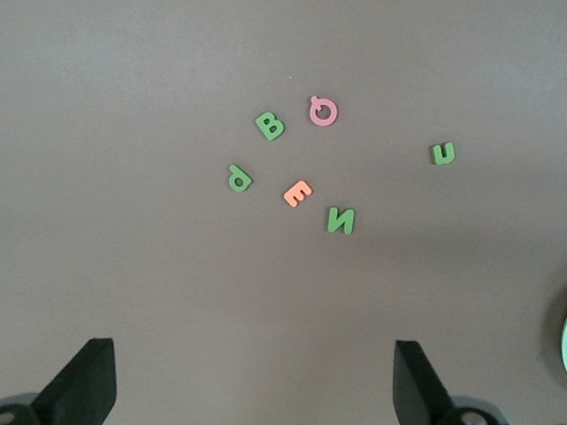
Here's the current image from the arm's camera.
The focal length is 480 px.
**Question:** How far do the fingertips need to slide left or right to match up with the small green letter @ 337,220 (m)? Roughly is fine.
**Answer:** Something like 0.08 m to the right.

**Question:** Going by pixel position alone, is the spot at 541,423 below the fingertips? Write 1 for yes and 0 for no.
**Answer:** 1.

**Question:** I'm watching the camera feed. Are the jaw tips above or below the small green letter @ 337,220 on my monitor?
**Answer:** The jaw tips appear below the small green letter @ 337,220 in the shot.

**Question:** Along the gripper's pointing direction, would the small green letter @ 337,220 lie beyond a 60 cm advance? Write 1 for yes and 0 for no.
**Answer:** 0

